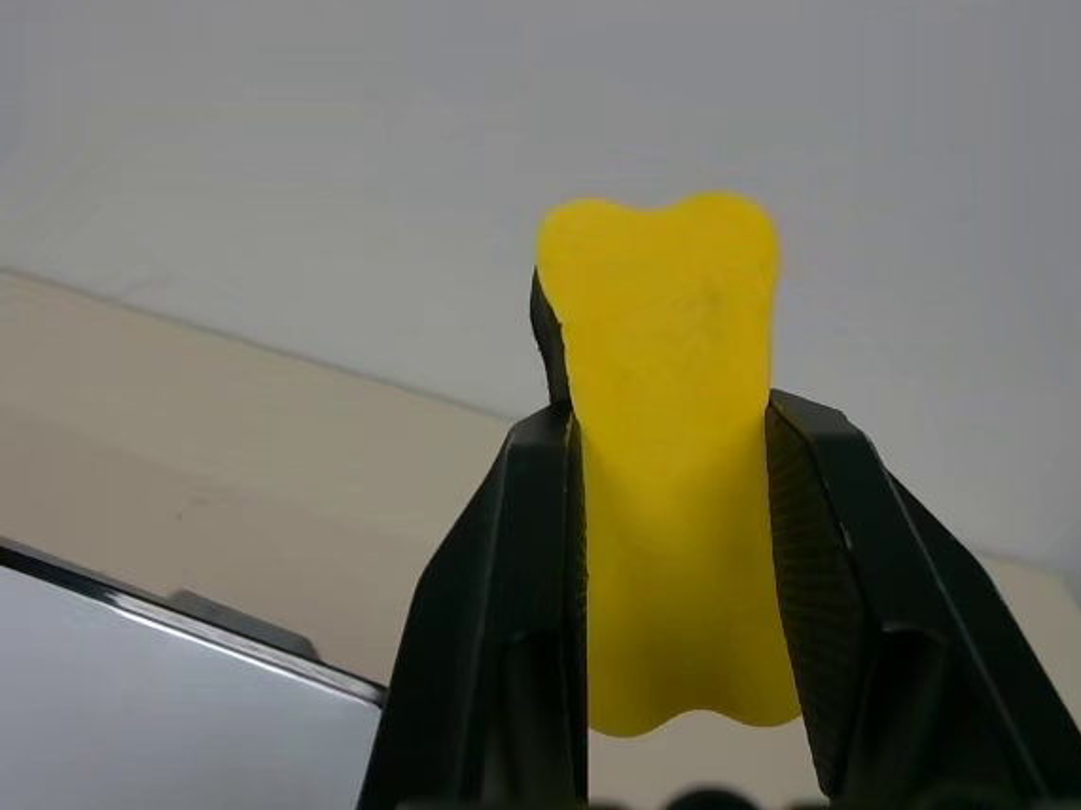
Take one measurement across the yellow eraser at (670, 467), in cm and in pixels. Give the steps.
Actual size: about 6.4 cm
Edge pixels: (655, 209), (685, 710)
Size in the image = sqrt((685 - 655)^2 + (710 - 209)^2) = 502 px
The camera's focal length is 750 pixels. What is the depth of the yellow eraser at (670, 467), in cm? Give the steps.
Distance from the camera = focal length * actual size / size in the image = 750 * 6.4 / 502 = 9.6 cm
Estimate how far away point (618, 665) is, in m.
0.093
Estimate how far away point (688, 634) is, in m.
0.093
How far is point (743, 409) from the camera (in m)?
0.095
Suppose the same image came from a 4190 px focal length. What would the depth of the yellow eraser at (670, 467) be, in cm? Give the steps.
Distance from the camera = focal length * actual size / size in the image = 4190 * 6.4 / 502 = 53.4 cm
